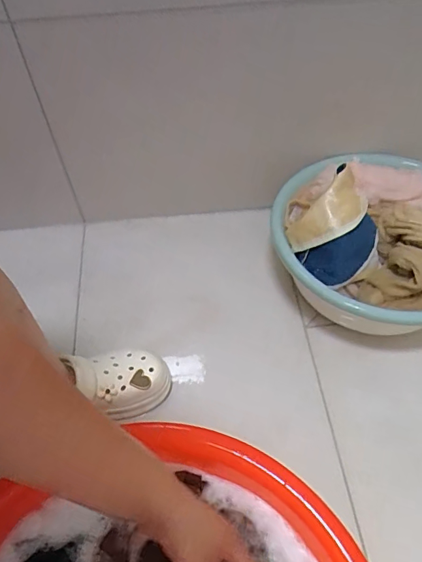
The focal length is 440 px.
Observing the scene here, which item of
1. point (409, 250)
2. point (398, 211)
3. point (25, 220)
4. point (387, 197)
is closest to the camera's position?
point (409, 250)

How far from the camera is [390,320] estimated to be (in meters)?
0.659

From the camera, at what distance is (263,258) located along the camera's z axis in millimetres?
903

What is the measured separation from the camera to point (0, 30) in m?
0.709

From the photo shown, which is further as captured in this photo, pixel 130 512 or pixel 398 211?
pixel 398 211

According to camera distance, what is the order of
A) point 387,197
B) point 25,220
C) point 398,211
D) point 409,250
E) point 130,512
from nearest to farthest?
point 130,512 → point 409,250 → point 398,211 → point 387,197 → point 25,220

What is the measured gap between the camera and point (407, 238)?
0.735m

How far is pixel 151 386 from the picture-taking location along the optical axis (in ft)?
2.249

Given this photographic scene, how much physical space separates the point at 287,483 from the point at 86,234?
690mm

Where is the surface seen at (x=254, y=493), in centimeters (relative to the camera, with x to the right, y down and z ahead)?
(4.8, 23.8, 49.5)

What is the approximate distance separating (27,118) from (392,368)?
2.634 ft

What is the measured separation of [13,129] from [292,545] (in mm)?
845

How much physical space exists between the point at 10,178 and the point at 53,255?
0.656ft

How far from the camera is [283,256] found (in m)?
0.753

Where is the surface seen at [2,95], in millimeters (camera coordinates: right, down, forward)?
(-382, -341, 814)

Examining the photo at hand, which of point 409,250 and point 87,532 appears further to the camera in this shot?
point 409,250

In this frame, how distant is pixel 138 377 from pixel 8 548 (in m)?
0.276

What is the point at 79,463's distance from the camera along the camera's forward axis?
1.180 feet

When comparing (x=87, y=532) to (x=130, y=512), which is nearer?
(x=130, y=512)

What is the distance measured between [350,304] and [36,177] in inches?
26.96

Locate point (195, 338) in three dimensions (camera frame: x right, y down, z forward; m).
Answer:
(-0.030, 0.112, 0.859)

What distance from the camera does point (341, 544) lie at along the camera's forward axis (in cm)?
44.6

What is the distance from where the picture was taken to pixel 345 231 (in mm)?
705
